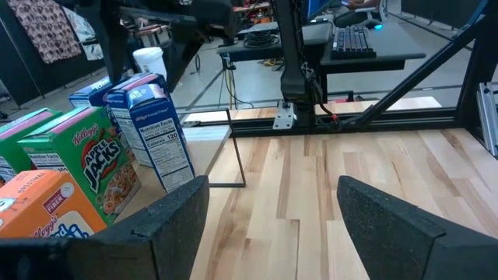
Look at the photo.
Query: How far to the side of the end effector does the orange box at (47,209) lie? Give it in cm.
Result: 13.6 centimetres to the left.
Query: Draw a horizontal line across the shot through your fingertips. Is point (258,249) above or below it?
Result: Below.
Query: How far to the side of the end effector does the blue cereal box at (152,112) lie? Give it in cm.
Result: 11.3 centimetres to the left.
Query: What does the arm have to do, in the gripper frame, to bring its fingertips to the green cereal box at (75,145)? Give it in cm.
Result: 18.8 centimetres to the left / 3.3 centimetres down / 13.8 centimetres forward.
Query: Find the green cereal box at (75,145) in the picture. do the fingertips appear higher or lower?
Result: Lower.
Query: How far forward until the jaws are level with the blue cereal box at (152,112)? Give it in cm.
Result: 16.0 centimetres.
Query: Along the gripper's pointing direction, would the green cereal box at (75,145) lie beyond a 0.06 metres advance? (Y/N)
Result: Y.
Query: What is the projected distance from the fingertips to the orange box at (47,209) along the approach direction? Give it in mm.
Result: 33 millimetres.
